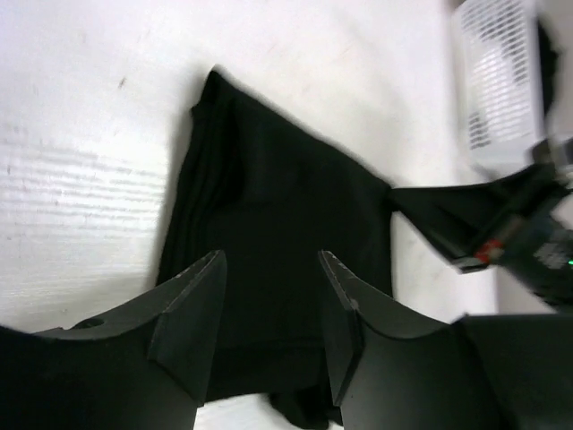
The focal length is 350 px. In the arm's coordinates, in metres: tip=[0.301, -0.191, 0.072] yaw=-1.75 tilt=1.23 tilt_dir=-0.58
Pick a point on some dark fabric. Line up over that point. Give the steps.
Dark fabric: pixel (271, 196)
Going straight down, the gripper lands at: (191, 263)
Gap right in the image ≈ 0.042 m
Gap up in the image ≈ 0.041 m
Image right, in the arm's axes = (cos(yaw), sin(yaw)) = (cos(-1.75), sin(-1.75)) = (-0.178, -0.984)
Image up, in the arm's axes = (-sin(yaw), cos(yaw)) = (0.984, -0.178)
Move = gap right × image right + gap up × image up = 0.042 × (-0.178, -0.984) + 0.041 × (0.984, -0.178) = (0.033, -0.049) m
Target = tip + move = (0.301, -0.191) + (0.033, -0.049) = (0.334, -0.240) m
Length of the move = √(0.033² + (-0.049)²) = 0.059 m
Lined up before moving (within 0.02 m)? 0.059 ≥ 0.02, so no
